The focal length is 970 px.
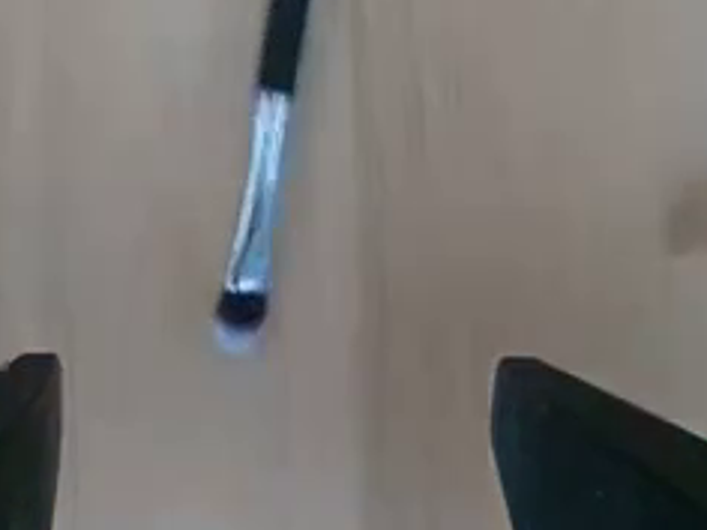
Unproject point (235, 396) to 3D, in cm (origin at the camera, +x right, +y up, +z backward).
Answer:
(-1.9, -2.1, -15.5)

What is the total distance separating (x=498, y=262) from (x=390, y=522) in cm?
4.4

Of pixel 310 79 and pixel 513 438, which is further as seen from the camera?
pixel 310 79

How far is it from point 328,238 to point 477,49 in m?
0.037

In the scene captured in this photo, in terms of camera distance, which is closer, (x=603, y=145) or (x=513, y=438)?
(x=513, y=438)

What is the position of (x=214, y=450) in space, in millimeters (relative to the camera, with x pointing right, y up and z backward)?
(-23, -30, -156)

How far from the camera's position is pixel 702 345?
0.159 m

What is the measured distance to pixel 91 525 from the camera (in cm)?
15.5

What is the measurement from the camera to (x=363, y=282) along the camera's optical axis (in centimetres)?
15.5

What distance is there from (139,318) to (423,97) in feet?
0.186

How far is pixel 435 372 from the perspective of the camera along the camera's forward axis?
0.157 metres

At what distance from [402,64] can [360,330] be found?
0.042 metres

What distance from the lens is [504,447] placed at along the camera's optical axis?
4.27 inches

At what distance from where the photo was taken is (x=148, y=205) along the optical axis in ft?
0.499

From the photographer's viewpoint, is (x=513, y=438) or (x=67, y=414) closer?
(x=513, y=438)

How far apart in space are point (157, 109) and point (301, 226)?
1.15 inches

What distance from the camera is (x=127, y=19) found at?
0.150 meters

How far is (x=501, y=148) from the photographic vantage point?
15.5cm

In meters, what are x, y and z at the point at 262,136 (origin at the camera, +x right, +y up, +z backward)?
(-0.014, 0.020, -0.150)

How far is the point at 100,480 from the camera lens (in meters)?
0.155

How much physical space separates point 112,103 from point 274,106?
0.026 m
